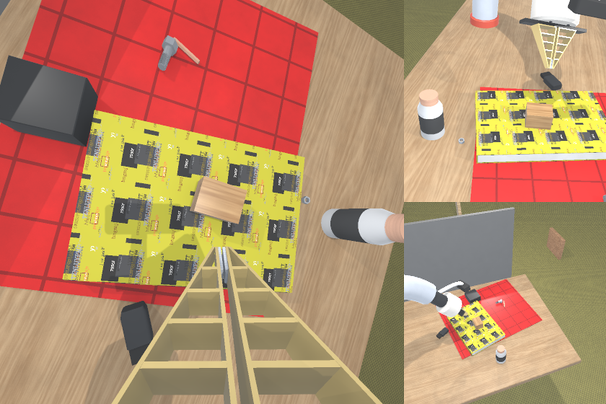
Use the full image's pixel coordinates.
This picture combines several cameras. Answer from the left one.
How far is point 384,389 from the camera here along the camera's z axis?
106.6 cm

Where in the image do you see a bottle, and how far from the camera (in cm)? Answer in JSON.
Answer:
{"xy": [364, 225], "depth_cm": 20.4}

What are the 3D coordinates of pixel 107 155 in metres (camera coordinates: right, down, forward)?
(-0.097, -0.048, 0.185)

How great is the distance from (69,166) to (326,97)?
0.362 m

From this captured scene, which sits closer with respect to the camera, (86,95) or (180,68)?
(86,95)

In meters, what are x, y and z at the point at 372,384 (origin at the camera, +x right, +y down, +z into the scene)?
(0.988, 1.063, 1.050)

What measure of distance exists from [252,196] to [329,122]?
0.601ft

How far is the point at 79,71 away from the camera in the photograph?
0.203m

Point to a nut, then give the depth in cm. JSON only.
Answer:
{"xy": [304, 200], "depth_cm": 25.1}

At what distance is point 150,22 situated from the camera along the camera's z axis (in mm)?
222

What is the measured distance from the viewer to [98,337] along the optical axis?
19.7 cm

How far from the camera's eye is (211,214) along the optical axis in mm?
173

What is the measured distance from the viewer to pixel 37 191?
190 millimetres

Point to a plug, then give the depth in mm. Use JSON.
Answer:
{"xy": [137, 329], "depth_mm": 188}

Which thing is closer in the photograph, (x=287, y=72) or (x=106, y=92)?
(x=106, y=92)

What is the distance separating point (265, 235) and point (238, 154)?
102 millimetres

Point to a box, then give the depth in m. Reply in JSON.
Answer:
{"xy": [46, 101], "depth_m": 0.168}

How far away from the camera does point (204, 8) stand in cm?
23.8

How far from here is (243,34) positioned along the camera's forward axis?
0.811ft

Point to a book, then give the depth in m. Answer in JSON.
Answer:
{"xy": [157, 199], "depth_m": 0.193}

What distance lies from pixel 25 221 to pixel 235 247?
0.225 m

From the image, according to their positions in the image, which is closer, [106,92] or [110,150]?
[110,150]

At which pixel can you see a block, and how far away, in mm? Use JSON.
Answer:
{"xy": [219, 200], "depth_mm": 175}
